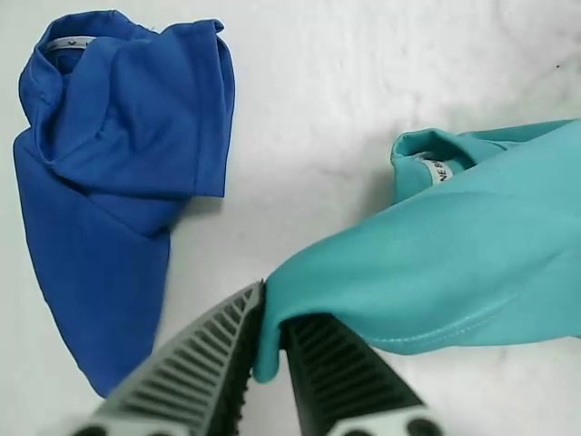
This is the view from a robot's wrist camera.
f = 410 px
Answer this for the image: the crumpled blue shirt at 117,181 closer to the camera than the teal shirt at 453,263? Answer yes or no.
no
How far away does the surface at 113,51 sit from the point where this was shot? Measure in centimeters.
roughly 25.0 cm
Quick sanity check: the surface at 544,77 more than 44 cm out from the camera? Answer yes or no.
no
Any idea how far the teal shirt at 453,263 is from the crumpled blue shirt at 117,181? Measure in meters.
roughly 0.192 m
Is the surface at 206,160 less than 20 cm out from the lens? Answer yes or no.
no
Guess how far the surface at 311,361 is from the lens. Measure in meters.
roughly 0.097 m
